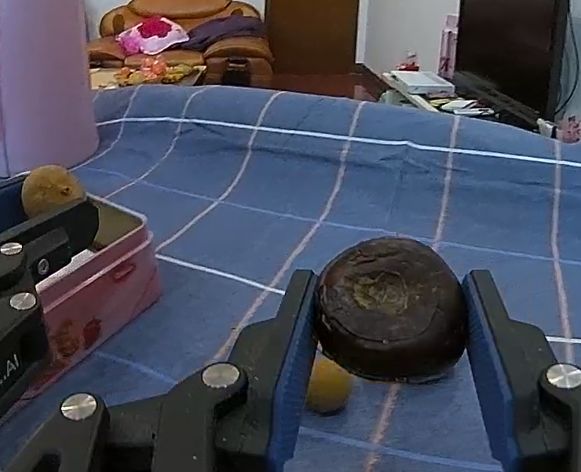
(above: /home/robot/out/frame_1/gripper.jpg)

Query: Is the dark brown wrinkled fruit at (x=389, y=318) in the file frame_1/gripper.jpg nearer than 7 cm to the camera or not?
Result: Nope
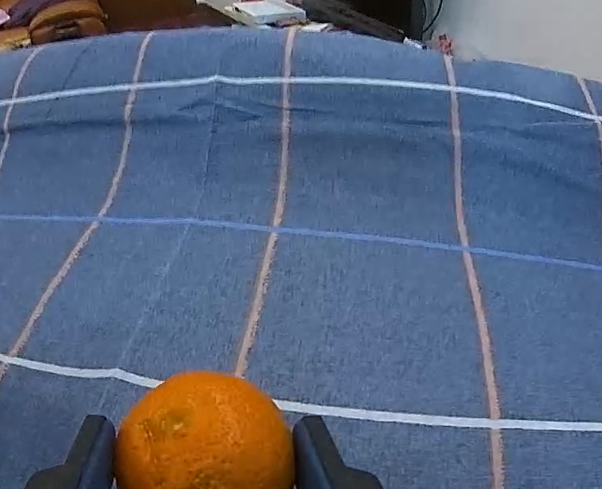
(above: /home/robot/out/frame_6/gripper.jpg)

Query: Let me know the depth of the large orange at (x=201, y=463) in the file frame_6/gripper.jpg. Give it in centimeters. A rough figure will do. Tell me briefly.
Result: Roughly 10 cm from the viewpoint.
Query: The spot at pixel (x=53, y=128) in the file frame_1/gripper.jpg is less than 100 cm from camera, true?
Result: Yep
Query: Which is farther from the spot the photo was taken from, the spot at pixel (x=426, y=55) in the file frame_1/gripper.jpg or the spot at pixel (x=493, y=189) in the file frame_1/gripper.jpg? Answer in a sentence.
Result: The spot at pixel (x=426, y=55) in the file frame_1/gripper.jpg sits farther back.
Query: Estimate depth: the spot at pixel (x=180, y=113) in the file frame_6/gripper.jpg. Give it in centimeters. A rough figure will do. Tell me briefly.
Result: 26 cm from the camera.
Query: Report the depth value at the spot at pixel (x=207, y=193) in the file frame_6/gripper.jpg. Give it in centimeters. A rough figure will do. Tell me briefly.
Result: About 24 cm.
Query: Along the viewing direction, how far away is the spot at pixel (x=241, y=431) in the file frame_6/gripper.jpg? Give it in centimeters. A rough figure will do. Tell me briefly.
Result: Roughly 10 cm from the viewpoint.
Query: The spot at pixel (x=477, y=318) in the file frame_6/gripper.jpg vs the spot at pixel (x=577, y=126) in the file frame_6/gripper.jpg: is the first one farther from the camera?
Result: Nope
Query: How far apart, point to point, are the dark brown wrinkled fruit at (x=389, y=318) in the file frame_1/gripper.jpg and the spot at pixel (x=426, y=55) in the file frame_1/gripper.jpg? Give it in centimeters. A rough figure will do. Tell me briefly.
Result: Somewhere around 303 cm.
